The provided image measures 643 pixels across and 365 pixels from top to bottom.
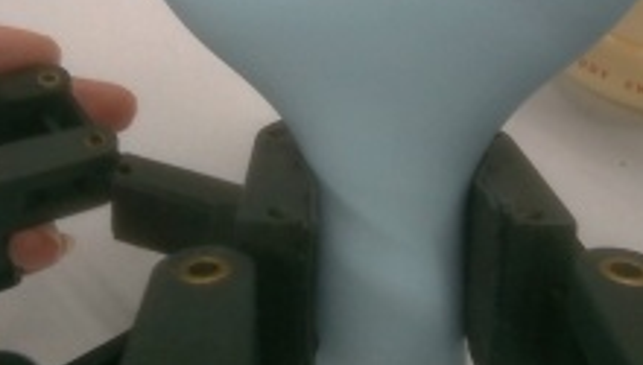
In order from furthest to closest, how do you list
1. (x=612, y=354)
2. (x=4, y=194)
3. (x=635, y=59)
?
1. (x=635, y=59)
2. (x=4, y=194)
3. (x=612, y=354)

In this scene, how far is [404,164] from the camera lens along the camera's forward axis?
8.3 cm

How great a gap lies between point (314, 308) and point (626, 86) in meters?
0.176

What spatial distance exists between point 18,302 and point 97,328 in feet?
0.117

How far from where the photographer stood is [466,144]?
3.27 inches

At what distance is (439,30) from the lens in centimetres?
7.5

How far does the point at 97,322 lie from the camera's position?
0.229m

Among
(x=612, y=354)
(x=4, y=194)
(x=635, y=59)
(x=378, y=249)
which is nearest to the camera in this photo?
(x=612, y=354)

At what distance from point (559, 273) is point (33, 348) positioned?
0.205 metres

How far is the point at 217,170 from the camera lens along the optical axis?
252mm

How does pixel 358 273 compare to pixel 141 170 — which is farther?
pixel 141 170

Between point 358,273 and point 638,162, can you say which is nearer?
point 358,273

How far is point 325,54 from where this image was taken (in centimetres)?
7.8

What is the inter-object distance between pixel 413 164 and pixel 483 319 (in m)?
0.021

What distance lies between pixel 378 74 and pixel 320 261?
2.6 centimetres

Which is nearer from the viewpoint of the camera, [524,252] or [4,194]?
[524,252]

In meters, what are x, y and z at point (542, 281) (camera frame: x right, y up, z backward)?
(0.026, -0.012, -0.076)

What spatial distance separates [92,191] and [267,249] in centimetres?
8.3

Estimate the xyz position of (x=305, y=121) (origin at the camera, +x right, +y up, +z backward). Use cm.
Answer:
(-0.2, 0.8, -8.4)

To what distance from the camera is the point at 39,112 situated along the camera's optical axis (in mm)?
145

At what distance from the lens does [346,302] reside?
87 millimetres

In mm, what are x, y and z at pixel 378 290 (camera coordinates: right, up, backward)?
(7, -14, -86)

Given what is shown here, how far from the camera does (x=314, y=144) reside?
85 mm
